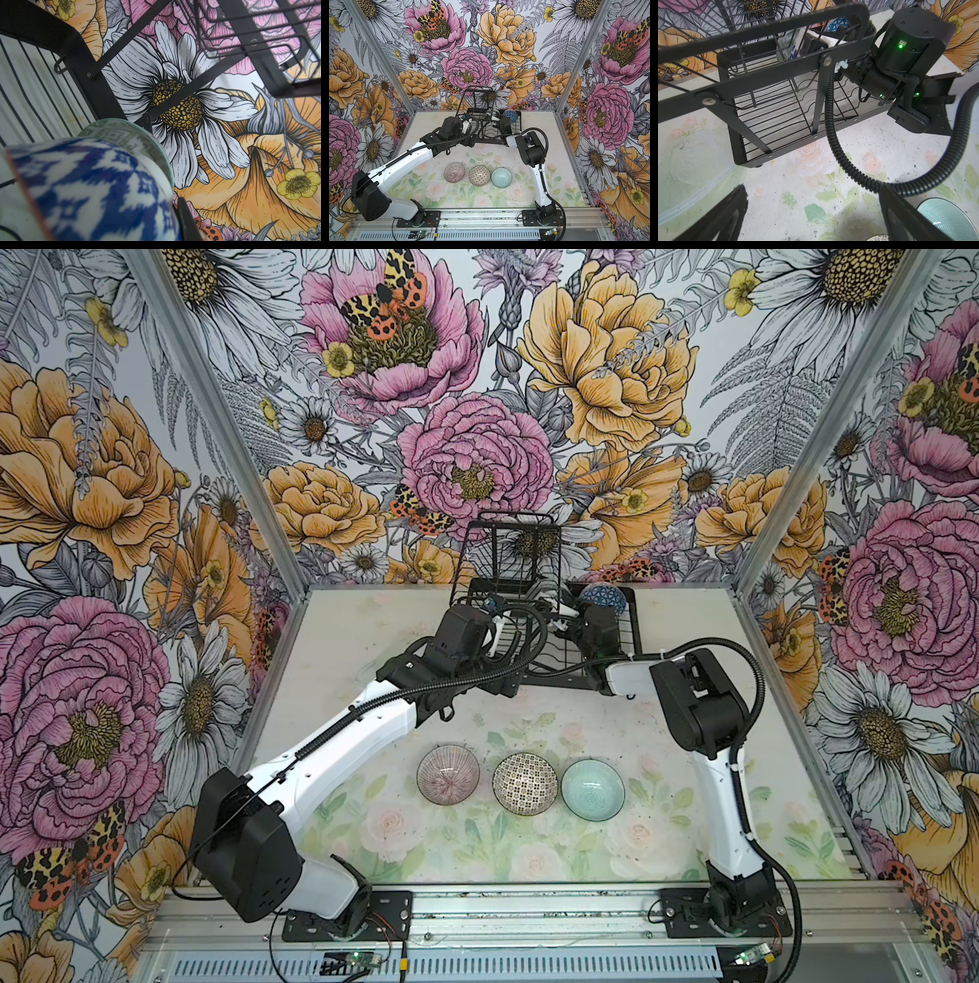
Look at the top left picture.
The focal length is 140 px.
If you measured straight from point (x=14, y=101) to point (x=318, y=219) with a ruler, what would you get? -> Just about 18.9 inches.
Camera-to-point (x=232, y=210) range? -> I'd say 10.4 inches.
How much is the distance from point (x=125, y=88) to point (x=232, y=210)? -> 12.7 inches or so.
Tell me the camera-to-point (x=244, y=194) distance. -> Somewhere near 9.9 inches.
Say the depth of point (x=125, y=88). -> Estimated at 11.0 inches.
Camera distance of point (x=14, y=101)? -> It's about 5.7 inches away.
